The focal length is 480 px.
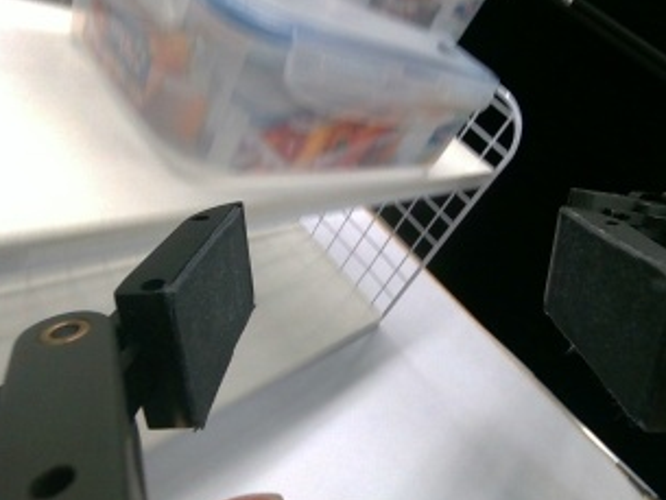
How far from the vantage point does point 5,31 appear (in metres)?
0.200

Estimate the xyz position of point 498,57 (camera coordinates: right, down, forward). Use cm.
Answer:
(42.7, -49.4, 118.3)

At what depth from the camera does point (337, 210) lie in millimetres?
239

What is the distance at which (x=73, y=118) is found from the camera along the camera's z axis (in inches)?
6.94

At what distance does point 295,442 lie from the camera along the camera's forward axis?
0.355m

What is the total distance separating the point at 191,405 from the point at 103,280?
12.46 inches

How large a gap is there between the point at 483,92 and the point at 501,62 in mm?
1073

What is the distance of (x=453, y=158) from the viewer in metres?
0.341

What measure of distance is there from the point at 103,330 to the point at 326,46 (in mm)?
123

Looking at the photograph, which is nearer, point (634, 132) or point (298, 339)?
point (298, 339)

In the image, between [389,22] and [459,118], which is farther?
[459,118]

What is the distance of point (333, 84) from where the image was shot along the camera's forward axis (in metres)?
0.175

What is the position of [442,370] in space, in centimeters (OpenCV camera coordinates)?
(11.5, 12.5, 48.7)

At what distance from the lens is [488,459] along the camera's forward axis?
42.4 centimetres

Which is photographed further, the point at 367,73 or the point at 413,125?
the point at 413,125

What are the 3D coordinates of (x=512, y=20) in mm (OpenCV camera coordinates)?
(448, -573, 1146)

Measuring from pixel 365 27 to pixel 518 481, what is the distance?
1.362ft

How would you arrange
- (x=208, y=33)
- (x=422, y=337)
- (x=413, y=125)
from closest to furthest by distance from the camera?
(x=208, y=33) → (x=413, y=125) → (x=422, y=337)

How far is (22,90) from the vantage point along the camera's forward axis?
0.175m

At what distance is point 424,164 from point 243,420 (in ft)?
0.728

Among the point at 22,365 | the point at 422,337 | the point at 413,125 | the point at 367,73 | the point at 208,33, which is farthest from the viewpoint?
the point at 422,337

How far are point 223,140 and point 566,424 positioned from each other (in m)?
0.515

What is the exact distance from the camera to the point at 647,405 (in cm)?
7.3
